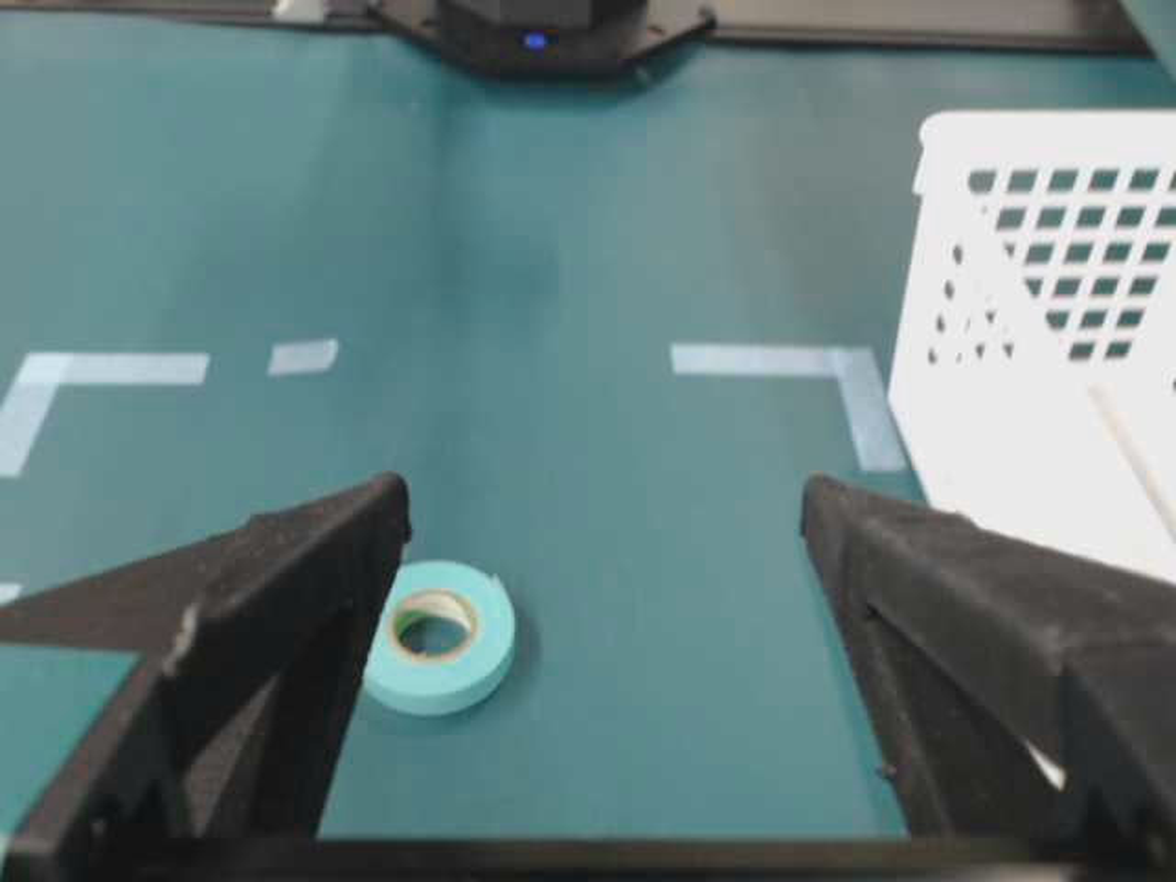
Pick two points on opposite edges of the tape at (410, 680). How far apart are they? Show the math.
Actual size: about 5.4 cm
Opposite edges: (421, 716), (469, 567)
Apparent size = sqrt((469 - 421)^2 + (716 - 567)^2) = 157 px
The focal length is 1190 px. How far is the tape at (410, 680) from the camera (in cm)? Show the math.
Depth = focal length * actual size / apparent size = 1190 * 5.4 / 157 = 40.9 cm
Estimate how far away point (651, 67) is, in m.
0.695
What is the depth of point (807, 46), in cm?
72.4
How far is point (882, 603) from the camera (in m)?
0.127
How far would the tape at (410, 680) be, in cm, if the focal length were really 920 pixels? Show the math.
Depth = focal length * actual size / apparent size = 920 * 5.4 / 157 = 31.6 cm
